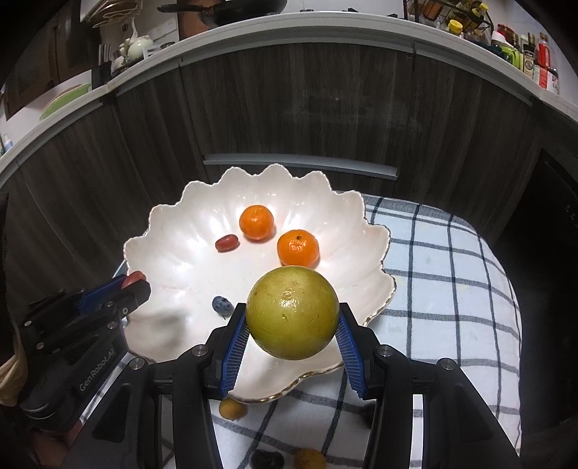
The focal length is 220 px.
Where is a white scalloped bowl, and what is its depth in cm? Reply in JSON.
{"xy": [179, 259], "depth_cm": 26.1}
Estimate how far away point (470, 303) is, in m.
0.200
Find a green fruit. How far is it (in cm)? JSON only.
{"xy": [292, 311], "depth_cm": 9.1}
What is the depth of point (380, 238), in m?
0.204
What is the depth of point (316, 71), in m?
0.381
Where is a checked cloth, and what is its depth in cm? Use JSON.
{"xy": [454, 305], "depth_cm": 20.5}
